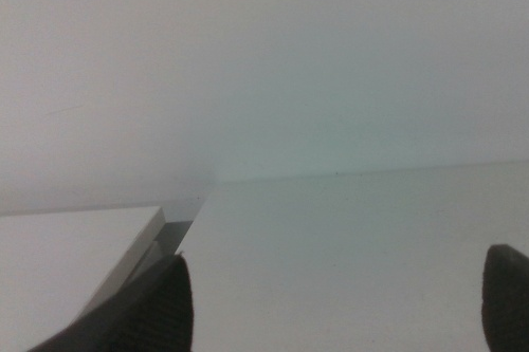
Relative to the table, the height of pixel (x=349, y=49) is 17.0 centimetres.
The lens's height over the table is 26.9 centimetres.
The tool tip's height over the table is 19.5 centimetres.
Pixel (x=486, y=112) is 7.3 centimetres above the table.
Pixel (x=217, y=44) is 19.1 centimetres above the table.
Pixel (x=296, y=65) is 15.6 centimetres above the table.
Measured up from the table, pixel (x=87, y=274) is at 0.0 centimetres.
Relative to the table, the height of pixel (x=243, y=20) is 21.6 centimetres.
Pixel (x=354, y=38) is 18.2 centimetres above the table.
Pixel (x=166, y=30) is 21.2 centimetres above the table.
